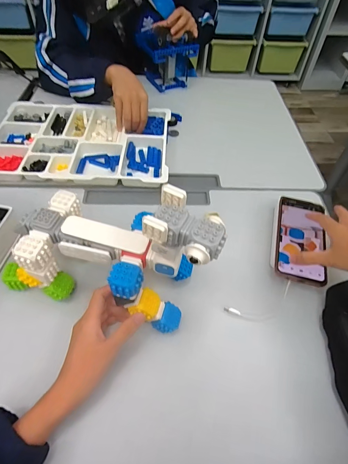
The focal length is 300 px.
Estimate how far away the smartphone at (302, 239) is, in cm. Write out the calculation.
Edge pixels: (298, 199), (298, 282)
Physical size across the view ≈ 13.5 cm
Apparent size = 282 - 199 = 83 px
Distance from the camera = focal length * physical size / apparent size = 300 * 13.5 / 83 = 48.8 cm
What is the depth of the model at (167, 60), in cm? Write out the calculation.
Edge pixels: (160, 29), (160, 92)
Physical size across the view ≈ 17.3 cm
Apparent size = 92 - 29 = 63 px
Distance from the camera = focal length * physical size / apparent size = 300 * 17.3 / 63 = 82.4 cm
